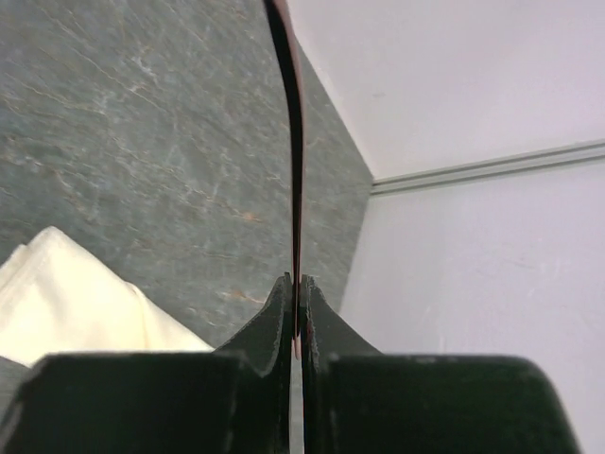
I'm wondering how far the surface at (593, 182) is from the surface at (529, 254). 6.5 inches.
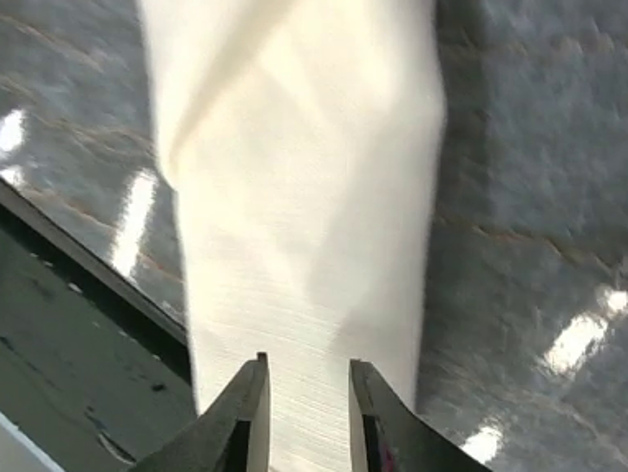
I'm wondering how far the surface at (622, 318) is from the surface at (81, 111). 7.6 inches.
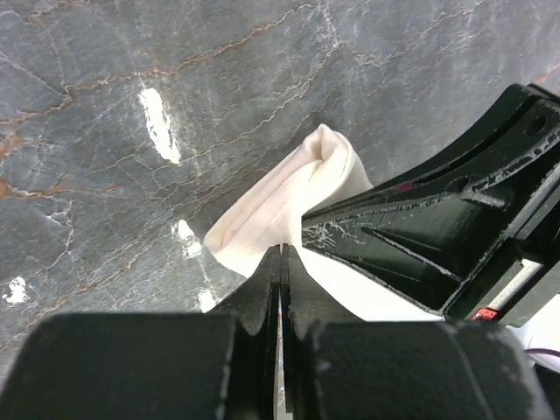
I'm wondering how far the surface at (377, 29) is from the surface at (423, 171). 3.2 inches.
